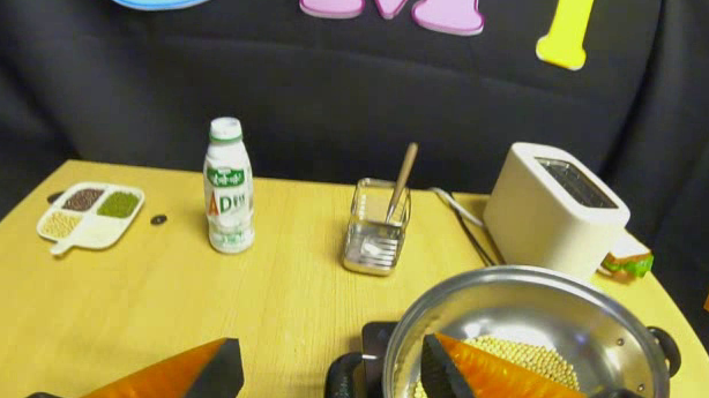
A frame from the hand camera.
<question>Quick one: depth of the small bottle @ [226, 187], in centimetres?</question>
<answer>Approximately 43.4 centimetres</answer>
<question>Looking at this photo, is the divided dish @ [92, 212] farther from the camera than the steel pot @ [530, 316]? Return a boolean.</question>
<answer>True</answer>
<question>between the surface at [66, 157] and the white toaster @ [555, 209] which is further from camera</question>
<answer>The surface at [66, 157]</answer>
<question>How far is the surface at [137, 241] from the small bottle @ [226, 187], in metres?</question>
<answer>Approximately 0.191 metres</answer>
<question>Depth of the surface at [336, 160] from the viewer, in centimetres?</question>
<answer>Approximately 76.3 centimetres</answer>
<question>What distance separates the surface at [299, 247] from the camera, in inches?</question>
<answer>Approximately 20.8 inches</answer>
